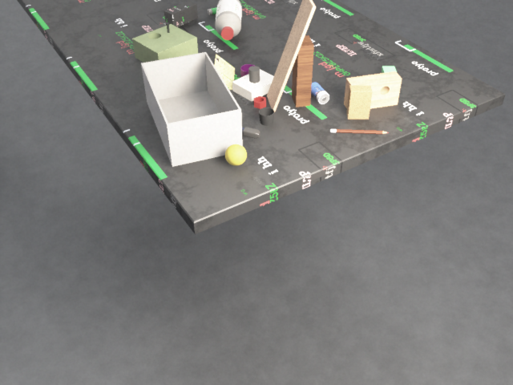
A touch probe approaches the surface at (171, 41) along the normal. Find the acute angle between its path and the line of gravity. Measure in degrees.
0
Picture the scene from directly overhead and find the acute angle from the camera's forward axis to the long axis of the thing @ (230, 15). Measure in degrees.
0
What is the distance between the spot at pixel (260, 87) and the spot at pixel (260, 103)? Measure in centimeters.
5.1
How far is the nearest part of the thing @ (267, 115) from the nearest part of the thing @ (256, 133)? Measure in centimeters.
3.3
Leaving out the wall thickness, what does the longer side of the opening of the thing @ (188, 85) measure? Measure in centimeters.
23.0
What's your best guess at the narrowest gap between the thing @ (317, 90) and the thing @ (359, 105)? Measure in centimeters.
5.2
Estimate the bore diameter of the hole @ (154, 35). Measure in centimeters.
3.1
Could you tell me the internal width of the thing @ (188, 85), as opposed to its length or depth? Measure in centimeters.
13.1
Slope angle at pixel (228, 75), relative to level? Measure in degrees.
41
